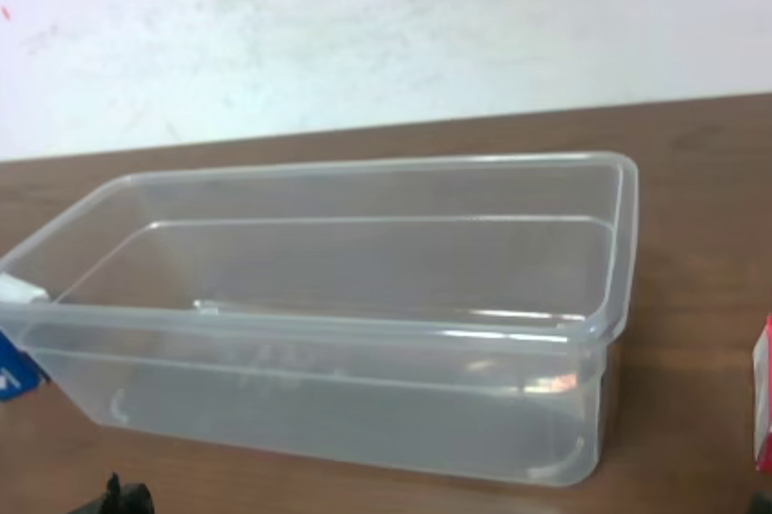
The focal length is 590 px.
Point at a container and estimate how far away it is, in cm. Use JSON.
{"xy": [416, 286], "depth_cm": 34.3}
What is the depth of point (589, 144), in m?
0.494
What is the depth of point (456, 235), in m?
0.312
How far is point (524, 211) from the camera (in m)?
0.292
